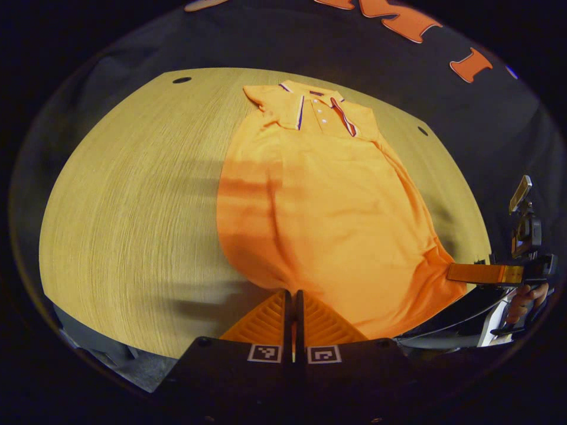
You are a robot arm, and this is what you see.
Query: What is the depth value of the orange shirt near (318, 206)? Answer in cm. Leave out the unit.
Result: 21.2
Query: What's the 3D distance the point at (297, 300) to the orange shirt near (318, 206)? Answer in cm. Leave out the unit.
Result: 12.1
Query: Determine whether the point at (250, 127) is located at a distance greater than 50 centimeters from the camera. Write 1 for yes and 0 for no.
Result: 0
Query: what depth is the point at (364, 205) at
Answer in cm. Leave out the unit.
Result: 22.8
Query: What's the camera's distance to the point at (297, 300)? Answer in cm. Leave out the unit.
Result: 12.8
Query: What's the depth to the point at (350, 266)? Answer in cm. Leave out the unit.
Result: 18.5
